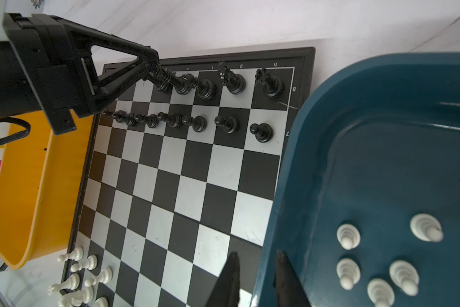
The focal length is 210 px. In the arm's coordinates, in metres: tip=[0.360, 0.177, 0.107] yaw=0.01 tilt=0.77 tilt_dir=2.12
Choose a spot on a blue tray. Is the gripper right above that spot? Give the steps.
Blue tray: at (429, 133)
Going straight down, the gripper lands at: (281, 241)
Error right in the image ≈ 0.093 m
Error up in the image ≈ 0.064 m
Image right, in the arm's axes = (cos(yaw), sin(yaw)) = (cos(0.01), sin(0.01)) = (1.000, 0.010)
Image up, in the arm's axes = (-sin(yaw), cos(yaw)) = (-0.010, 1.000)
Move = error right · image right + error up · image up = 0.093 · (1.000, 0.010) + 0.064 · (-0.010, 1.000) = (0.092, 0.065) m
Target = tip + move = (0.360, 0.177) + (0.092, 0.065) = (0.452, 0.242) m
Length of the move = √(0.092² + 0.065²) = 0.113 m
Lined up (within 0.02 m)? 0.113 ≥ 0.02, so no
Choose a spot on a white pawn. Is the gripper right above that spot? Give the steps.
White pawn: at (379, 290)
Going straight down, the gripper lands at: (281, 241)
Error right in the image ≈ 0.053 m
Error up in the image ≈ -0.034 m
Image right, in the arm's axes = (cos(yaw), sin(yaw)) = (cos(0.01), sin(0.01)) = (1.000, 0.010)
Image up, in the arm's axes = (-sin(yaw), cos(yaw)) = (-0.010, 1.000)
Move = error right · image right + error up · image up = 0.053 · (1.000, 0.010) + (-0.034) · (-0.010, 1.000) = (0.053, -0.033) m
Target = tip + move = (0.360, 0.177) + (0.053, -0.033) = (0.413, 0.144) m
Length of the move = √(0.053² + (-0.033)²) = 0.062 m
Lined up (within 0.02 m)? 0.062 ≥ 0.02, so no
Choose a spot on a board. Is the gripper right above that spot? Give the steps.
Board: at (177, 192)
Going straight down, the gripper lands at: (281, 241)
Error right in the image ≈ -0.126 m
Error up in the image ≈ 0.025 m
Image right, in the arm's axes = (cos(yaw), sin(yaw)) = (cos(0.01), sin(0.01)) = (1.000, 0.010)
Image up, in the arm's axes = (-sin(yaw), cos(yaw)) = (-0.010, 1.000)
Move = error right · image right + error up · image up = -0.126 · (1.000, 0.010) + 0.025 · (-0.010, 1.000) = (-0.126, 0.024) m
Target = tip + move = (0.360, 0.177) + (-0.126, 0.024) = (0.234, 0.201) m
Length of the move = √((-0.126)² + 0.024²) = 0.128 m
Lined up (within 0.02 m)? 0.128 ≥ 0.02, so no
